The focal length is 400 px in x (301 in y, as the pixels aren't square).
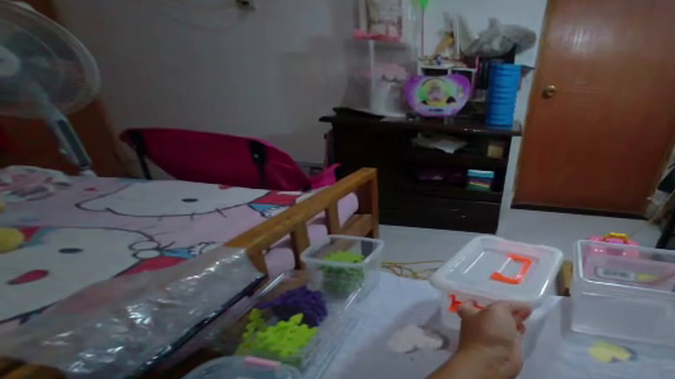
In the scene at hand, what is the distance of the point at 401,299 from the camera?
23.26 inches

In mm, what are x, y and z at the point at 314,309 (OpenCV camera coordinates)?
(-31, 211, 536)

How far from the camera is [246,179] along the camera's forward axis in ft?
4.88

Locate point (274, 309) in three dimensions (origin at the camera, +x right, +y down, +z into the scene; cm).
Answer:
(-8.2, 21.3, 55.5)

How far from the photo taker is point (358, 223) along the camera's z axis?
46.73 inches

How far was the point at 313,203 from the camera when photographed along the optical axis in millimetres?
885

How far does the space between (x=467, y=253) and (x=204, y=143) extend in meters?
1.12

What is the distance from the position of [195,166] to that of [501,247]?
121.5 cm

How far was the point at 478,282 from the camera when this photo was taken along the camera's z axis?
45.8cm

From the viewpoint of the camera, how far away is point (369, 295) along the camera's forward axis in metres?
0.62

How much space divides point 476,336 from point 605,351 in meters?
0.27

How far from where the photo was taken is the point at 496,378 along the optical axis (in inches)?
10.33

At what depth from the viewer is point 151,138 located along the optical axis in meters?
1.60

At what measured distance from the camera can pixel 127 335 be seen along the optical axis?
0.47 metres

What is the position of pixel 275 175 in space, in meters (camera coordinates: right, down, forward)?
(-0.185, -0.050, 1.488)

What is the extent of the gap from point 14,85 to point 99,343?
155.2 cm
